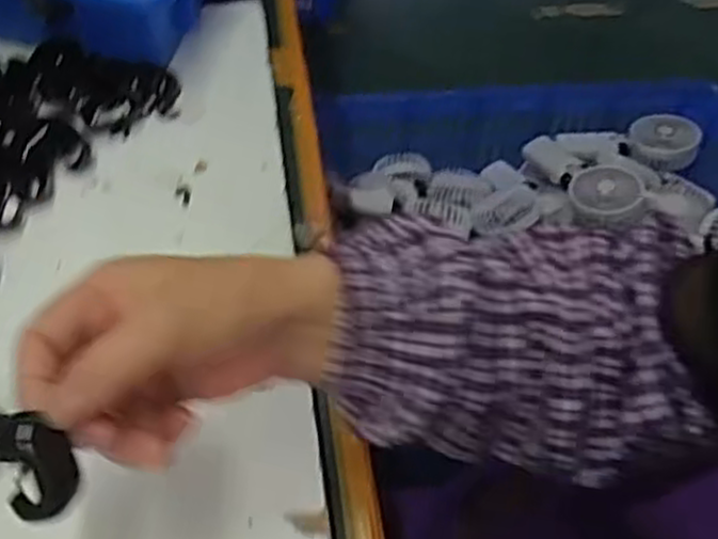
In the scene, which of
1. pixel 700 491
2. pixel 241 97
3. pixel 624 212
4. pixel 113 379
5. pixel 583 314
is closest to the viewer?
pixel 113 379

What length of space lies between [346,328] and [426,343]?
0.04m

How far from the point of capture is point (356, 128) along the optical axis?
1.18 m

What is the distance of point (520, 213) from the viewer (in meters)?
1.10

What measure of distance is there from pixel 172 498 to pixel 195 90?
302 mm

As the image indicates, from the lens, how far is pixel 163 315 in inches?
12.48

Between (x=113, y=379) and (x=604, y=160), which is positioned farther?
(x=604, y=160)

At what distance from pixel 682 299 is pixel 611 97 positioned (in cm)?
85.6

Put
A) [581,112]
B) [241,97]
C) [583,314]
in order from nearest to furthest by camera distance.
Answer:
[583,314], [241,97], [581,112]

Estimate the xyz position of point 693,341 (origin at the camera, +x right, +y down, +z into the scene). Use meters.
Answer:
(0.154, 0.031, 0.401)

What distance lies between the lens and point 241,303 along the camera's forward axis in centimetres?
33.2

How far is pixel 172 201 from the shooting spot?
0.53 metres

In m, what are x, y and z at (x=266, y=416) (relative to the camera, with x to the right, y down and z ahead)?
(-0.051, 0.079, 0.443)

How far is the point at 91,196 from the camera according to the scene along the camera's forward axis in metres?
0.53

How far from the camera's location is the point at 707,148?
4.067 ft

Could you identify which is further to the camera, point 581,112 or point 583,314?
point 581,112

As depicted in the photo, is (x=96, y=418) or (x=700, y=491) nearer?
(x=96, y=418)

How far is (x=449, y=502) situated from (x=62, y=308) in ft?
1.14

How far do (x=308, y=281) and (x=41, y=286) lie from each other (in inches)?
8.43

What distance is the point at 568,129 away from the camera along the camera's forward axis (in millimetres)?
1231

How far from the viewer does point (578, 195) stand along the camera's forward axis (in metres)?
1.11

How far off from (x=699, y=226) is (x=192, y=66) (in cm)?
76.2

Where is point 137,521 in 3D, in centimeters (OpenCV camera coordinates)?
(-11.1, 12.4, 40.6)
